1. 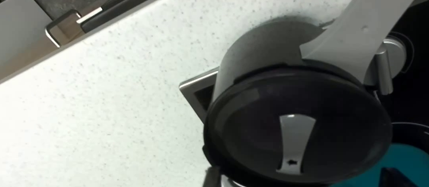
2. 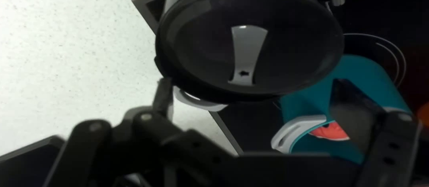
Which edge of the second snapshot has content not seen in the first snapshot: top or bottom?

Bottom

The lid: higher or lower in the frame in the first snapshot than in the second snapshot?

Lower

